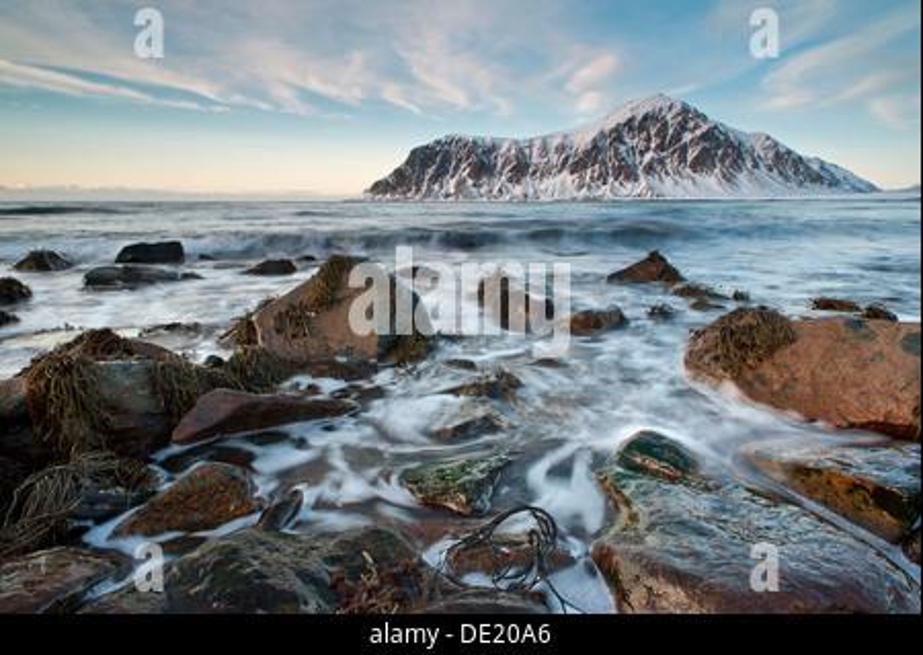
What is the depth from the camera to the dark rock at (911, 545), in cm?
215.2
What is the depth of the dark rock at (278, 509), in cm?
245.7
